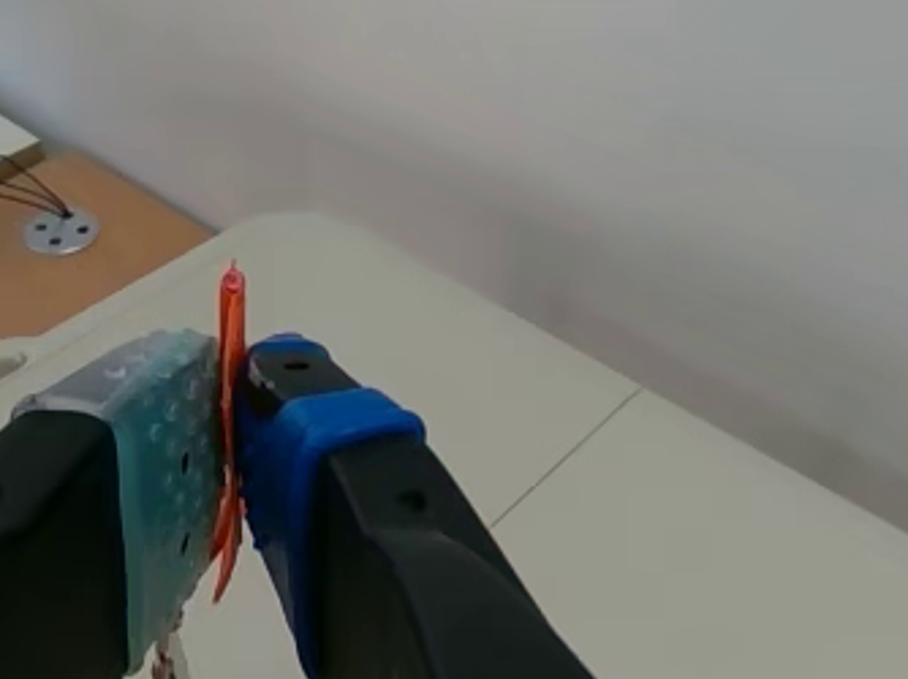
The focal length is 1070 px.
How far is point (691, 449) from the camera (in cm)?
55.9
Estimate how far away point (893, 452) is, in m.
0.665
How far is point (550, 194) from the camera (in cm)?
75.0
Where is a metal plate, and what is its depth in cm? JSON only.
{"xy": [50, 234], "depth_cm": 105.8}
